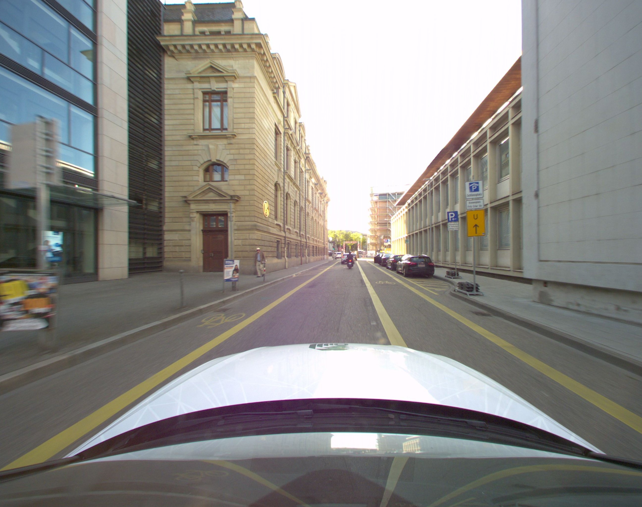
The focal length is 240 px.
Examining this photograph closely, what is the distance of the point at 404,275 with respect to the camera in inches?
621

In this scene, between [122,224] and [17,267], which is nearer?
[17,267]

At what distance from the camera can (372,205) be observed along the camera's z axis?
75675mm

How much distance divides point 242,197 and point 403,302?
12643mm

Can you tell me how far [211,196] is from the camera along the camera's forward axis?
50.0 feet

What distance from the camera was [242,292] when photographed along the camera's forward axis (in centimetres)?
938

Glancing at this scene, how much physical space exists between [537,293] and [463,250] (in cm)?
1142

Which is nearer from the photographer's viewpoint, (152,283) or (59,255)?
(152,283)

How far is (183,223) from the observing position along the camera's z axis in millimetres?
15900

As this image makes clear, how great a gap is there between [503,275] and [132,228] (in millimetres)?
21015

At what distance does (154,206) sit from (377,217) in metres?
61.1

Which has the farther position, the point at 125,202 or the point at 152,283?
the point at 125,202

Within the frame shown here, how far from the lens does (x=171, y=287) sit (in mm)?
9157

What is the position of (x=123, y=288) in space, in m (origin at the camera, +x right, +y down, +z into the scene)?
(-7.24, 1.28, 8.59)

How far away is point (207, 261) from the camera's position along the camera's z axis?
1639cm

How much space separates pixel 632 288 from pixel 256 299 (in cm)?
911

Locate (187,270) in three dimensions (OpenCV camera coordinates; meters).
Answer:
(-9.07, 1.19, 15.81)

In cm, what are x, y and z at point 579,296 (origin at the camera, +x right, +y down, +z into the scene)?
(614, 107, 580)

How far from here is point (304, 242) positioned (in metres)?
32.8

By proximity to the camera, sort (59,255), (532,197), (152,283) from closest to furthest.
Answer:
(532,197), (152,283), (59,255)

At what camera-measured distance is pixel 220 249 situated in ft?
53.9

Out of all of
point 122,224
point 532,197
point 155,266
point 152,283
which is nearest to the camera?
point 532,197

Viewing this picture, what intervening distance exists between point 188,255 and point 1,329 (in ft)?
40.3
